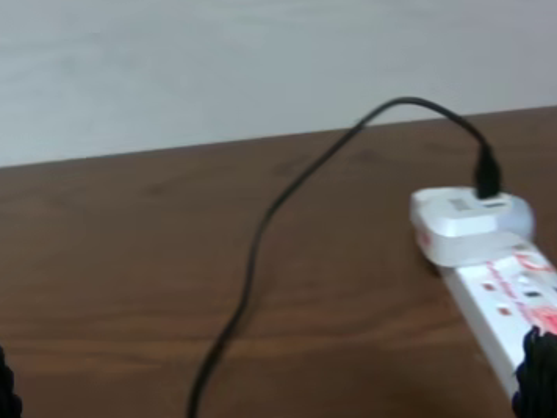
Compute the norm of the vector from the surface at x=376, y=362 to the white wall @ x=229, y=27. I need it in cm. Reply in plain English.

Roughly 39.6 cm in a straight line.

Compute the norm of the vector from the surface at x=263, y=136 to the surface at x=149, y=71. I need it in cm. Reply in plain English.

Roughly 15.3 cm in a straight line.

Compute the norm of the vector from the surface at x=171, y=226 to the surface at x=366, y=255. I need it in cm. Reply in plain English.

Roughly 18.4 cm in a straight line.

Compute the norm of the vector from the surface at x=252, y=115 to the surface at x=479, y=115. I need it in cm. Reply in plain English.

Roughly 27.0 cm in a straight line.

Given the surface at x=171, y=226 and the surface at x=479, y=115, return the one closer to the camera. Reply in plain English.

It's the surface at x=171, y=226.

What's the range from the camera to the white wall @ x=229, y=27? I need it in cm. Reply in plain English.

I'd estimate 55.3 cm.

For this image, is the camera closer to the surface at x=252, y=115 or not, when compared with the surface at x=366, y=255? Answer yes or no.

no

